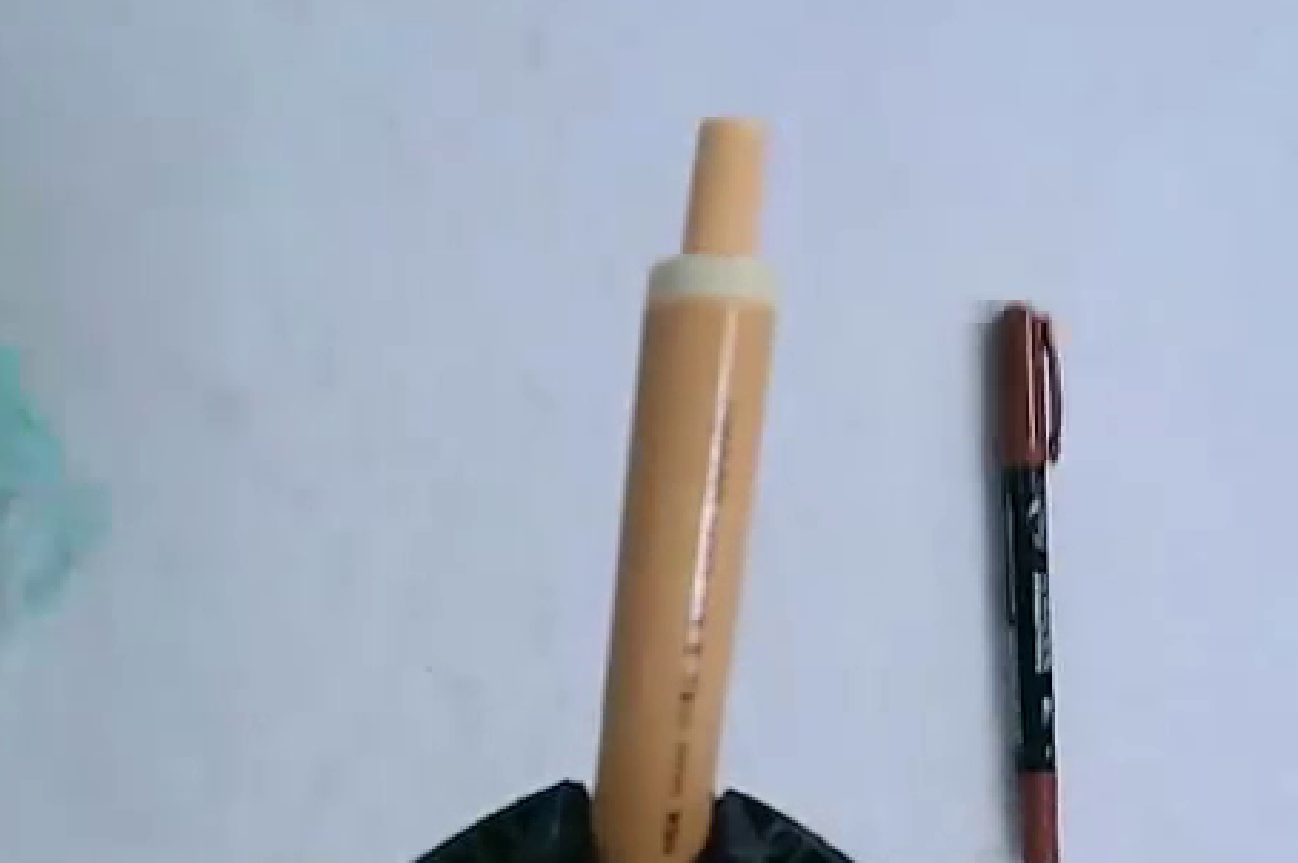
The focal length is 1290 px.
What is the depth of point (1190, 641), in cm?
35.5
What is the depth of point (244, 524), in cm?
30.1
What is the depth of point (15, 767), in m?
0.287
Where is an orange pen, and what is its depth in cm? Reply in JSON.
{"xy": [667, 567], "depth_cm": 12.6}
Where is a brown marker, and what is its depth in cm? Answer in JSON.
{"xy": [1030, 592], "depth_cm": 34.2}
